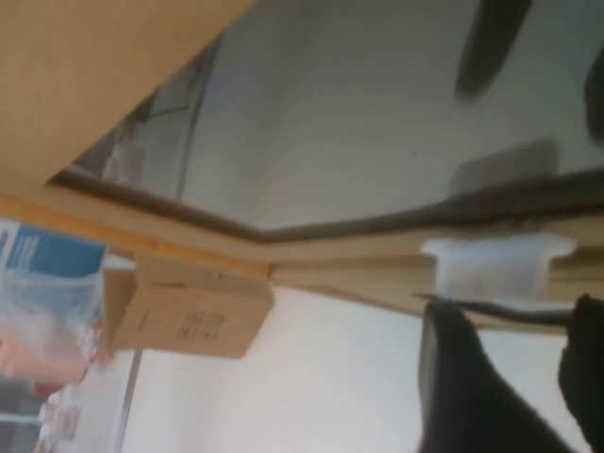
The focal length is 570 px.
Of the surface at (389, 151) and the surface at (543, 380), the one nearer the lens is the surface at (389, 151).
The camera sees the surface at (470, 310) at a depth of 26.8 cm.
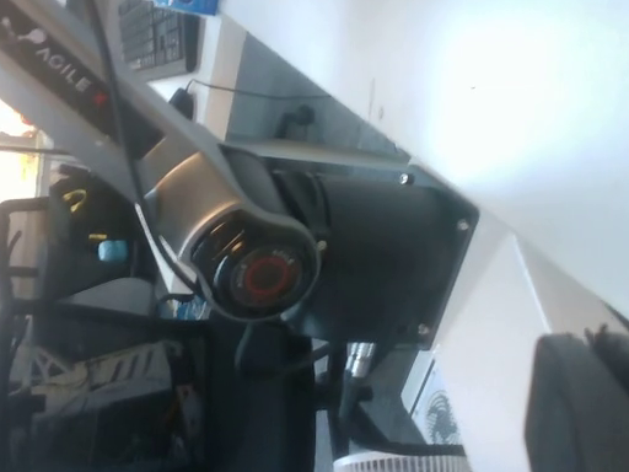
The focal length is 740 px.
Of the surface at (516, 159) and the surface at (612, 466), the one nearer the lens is the surface at (612, 466).
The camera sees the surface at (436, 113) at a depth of 43.6 cm.
